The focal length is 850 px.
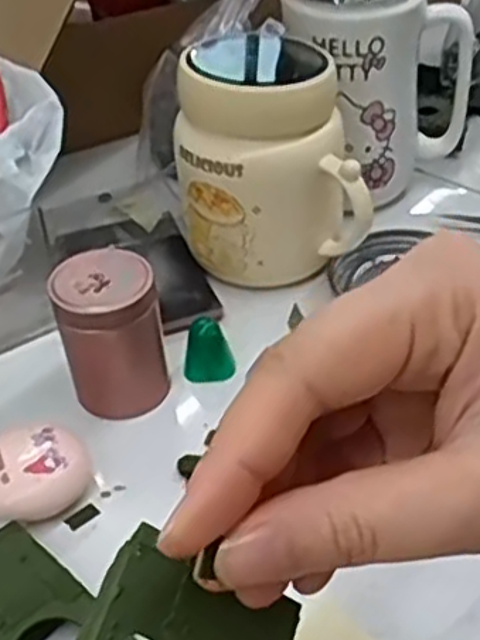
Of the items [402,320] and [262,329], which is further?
[262,329]

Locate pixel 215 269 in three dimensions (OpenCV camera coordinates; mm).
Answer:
(-12, -25, 465)

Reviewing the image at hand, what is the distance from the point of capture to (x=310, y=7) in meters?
0.45

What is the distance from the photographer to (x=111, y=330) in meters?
0.37

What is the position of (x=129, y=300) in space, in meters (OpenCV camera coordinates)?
(-0.046, -0.007, 0.366)

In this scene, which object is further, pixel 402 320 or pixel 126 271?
pixel 126 271

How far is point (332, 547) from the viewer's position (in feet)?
0.55

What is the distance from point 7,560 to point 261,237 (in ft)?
0.67

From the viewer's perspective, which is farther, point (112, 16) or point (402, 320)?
point (112, 16)

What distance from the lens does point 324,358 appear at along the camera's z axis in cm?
16.8

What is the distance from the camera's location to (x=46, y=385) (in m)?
0.41

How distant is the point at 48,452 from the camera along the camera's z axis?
13.96 inches

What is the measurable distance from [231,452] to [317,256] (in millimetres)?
300

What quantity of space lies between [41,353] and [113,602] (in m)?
0.26

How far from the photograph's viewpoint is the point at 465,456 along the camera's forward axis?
0.553 feet

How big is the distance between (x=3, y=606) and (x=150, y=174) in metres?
0.32

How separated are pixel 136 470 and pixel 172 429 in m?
0.03

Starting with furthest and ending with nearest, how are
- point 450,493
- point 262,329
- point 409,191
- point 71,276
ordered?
point 409,191, point 262,329, point 71,276, point 450,493

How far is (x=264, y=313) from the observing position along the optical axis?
45.4 cm

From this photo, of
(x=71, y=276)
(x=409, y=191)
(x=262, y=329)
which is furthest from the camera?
(x=409, y=191)

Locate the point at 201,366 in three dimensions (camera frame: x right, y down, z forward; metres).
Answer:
(-0.018, 0.023, 0.415)

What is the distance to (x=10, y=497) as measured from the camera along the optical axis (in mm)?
345

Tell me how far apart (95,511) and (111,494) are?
1.0 centimetres
